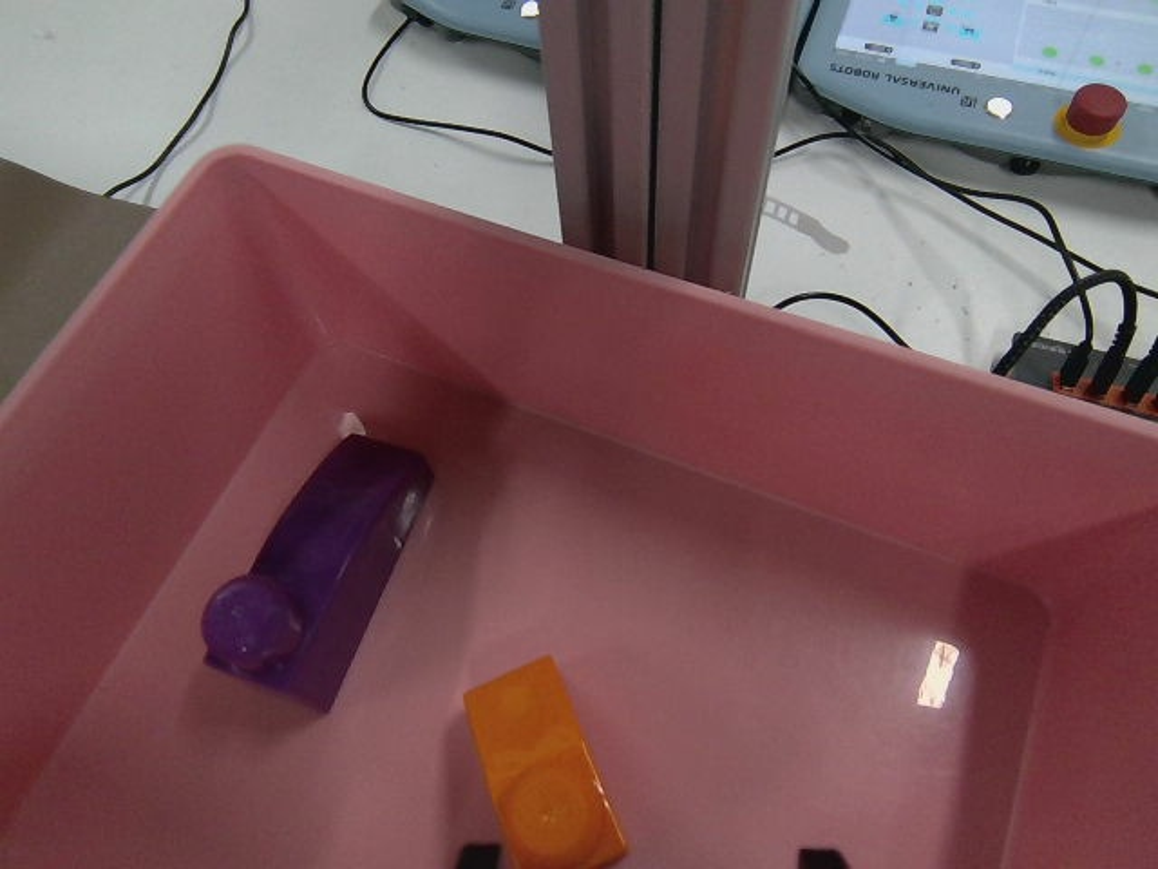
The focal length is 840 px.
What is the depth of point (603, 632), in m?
0.295
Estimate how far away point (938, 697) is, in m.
0.279
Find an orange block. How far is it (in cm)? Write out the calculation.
Pixel: (545, 786)
Edges: (491, 793), (588, 755)
Apparent span = √((588 − 491)² + (793 − 755)²) = 104 px
Physical span ≈ 2.9 cm
Depth = focal length × physical span / apparent span = 840 × 2.9 / 104 = 23.4 cm
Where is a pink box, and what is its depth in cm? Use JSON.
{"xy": [753, 516], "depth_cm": 31.1}
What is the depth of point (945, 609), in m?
0.292
